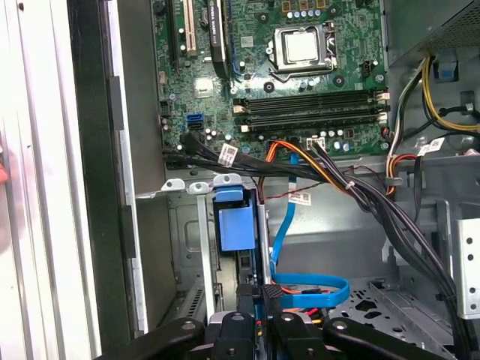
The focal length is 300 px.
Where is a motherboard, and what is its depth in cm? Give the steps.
Pixel: (253, 73)
Endpoints: (157, 78), (385, 78)
Apparent size = 385 − 157 = 228 px
Real size ≈ 24.5 cm
Distance = focal length × real size / apparent size = 300 × 24.5 / 228 = 32.2 cm
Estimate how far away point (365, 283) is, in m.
0.34
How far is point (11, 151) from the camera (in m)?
0.35
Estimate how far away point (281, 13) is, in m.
0.32
